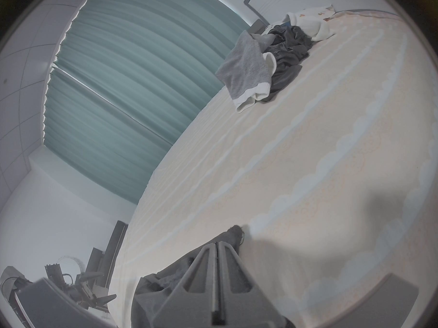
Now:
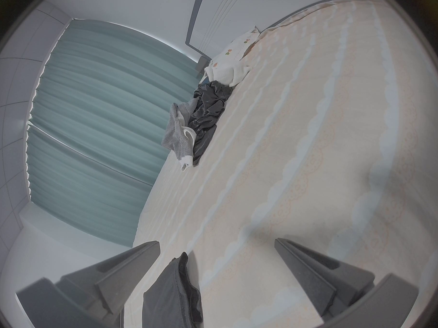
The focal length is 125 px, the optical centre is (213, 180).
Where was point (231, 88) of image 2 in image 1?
[313, 42]
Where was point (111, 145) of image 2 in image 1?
[138, 94]
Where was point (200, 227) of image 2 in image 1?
[317, 169]
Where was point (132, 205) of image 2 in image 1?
[147, 162]
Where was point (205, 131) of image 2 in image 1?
[286, 66]
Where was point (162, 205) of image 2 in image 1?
[193, 155]
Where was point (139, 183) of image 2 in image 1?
[160, 140]
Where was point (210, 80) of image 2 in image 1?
[292, 24]
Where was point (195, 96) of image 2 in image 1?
[273, 33]
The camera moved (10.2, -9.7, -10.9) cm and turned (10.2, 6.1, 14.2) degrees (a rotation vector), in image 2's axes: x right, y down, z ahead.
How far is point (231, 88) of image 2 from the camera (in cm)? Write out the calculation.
Match in image 1: (313, 42)
Lens distortion: too large to triangulate
Depth by eye ≈ 39.0 cm
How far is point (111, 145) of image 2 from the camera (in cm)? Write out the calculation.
Match in image 1: (138, 94)
Lens distortion: too large to triangulate
Depth by eye ≈ 128.9 cm
